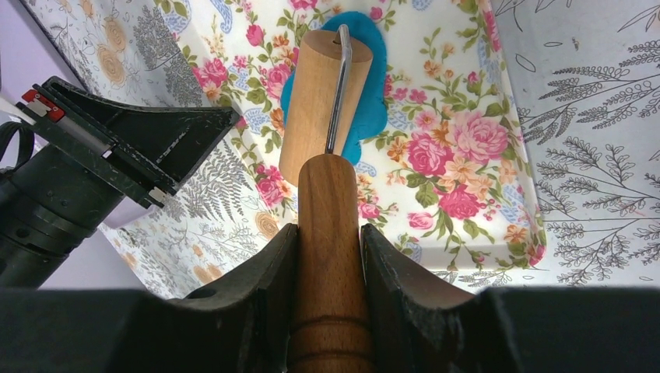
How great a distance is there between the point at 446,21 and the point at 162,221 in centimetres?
44.8

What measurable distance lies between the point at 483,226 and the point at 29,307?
0.781ft

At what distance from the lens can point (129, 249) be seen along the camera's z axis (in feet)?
1.990

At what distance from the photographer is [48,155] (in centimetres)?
20.9

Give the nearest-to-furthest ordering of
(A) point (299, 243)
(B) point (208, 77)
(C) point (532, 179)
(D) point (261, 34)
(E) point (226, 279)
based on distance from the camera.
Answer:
(E) point (226, 279) → (A) point (299, 243) → (C) point (532, 179) → (D) point (261, 34) → (B) point (208, 77)

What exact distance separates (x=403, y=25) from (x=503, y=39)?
53mm

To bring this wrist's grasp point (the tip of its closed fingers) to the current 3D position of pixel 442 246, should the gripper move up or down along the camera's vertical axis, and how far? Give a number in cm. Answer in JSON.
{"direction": "down", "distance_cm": 2.5}

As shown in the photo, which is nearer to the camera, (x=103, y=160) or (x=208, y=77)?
(x=103, y=160)

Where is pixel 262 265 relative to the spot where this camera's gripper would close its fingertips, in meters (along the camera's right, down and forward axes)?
(-0.019, 0.003, -0.054)

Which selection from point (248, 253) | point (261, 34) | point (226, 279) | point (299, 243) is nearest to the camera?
point (226, 279)

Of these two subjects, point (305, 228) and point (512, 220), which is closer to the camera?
point (305, 228)

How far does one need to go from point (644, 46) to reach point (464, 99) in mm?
78

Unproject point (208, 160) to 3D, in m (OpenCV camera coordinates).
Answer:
(-0.129, -0.031, 0.348)

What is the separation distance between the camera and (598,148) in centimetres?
17.4

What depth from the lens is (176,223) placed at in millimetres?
457

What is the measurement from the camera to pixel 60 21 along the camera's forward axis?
1.154ft

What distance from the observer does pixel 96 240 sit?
0.703 metres

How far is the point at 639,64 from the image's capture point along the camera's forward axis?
15.1 centimetres

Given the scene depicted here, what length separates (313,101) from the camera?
185 millimetres

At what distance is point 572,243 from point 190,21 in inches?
12.44

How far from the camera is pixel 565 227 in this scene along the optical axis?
0.204 m

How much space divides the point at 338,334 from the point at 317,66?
12.9 centimetres

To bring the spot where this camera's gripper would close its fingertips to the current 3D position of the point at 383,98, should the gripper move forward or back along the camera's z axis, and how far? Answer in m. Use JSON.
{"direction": "forward", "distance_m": 0.067}

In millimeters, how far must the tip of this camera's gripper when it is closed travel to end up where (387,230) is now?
130

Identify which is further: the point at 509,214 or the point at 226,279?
the point at 509,214

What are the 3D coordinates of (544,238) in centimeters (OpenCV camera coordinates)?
(13.0, 3.0, 20.6)

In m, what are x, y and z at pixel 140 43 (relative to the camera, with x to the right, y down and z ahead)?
(-0.179, -0.135, 0.308)
